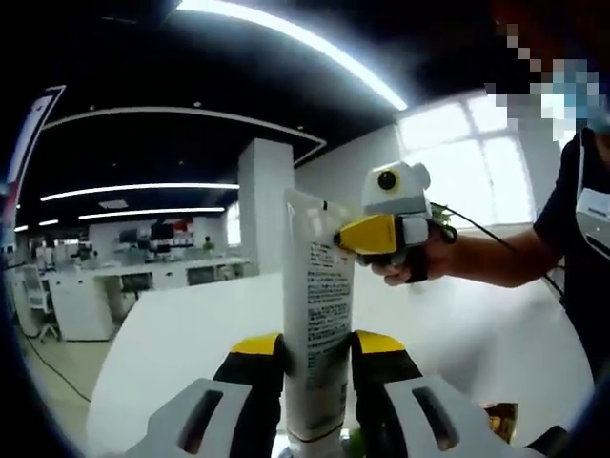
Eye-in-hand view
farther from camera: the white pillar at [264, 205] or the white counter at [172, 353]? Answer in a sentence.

In this photo, of the white pillar at [264, 205] and the white counter at [172, 353], the more distant one is the white pillar.

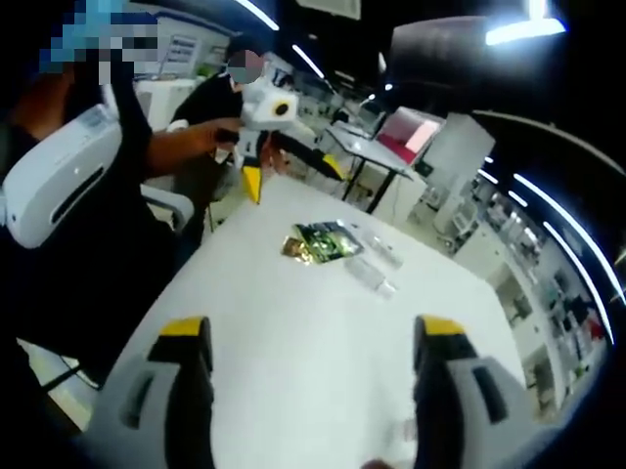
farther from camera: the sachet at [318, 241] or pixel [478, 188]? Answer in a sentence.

In this photo, of the sachet at [318, 241] and pixel [478, 188], the more distant one is pixel [478, 188].

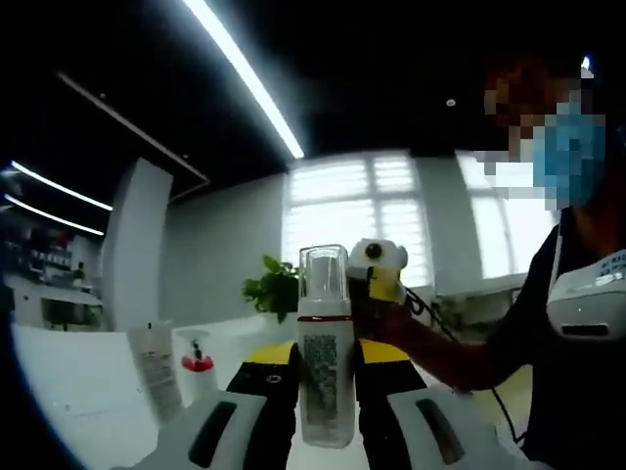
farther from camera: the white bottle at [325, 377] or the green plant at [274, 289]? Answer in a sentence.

In this photo, of the white bottle at [325, 377] and the green plant at [274, 289], the more distant one is the green plant.

